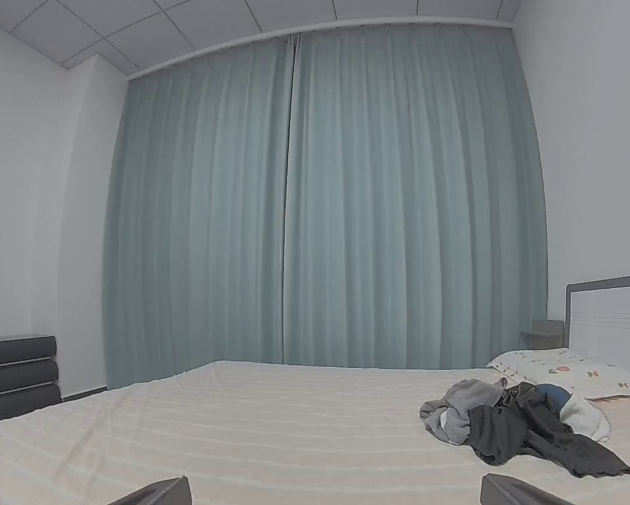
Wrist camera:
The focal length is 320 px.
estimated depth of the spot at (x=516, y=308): 5.7 ft
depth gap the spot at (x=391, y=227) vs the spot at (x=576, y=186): 1.8 ft
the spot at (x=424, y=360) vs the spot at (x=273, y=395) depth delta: 2.4 ft
